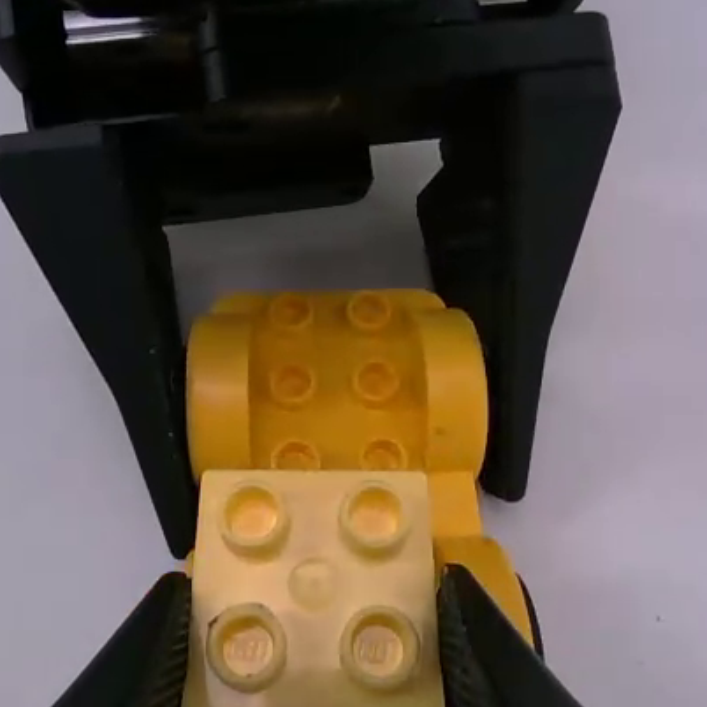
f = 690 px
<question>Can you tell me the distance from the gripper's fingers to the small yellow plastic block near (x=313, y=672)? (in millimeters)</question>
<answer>11 millimeters</answer>
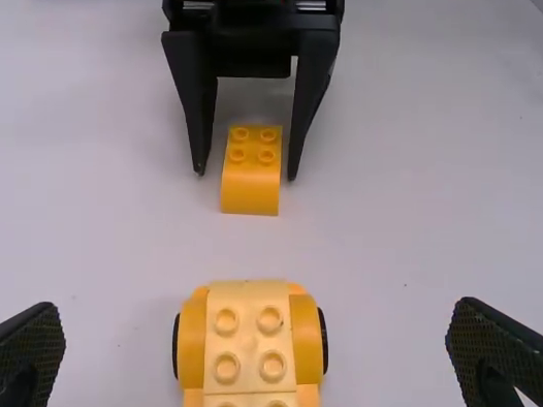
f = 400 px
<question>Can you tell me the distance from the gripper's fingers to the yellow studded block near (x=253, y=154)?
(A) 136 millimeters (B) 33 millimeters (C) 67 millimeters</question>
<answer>A</answer>
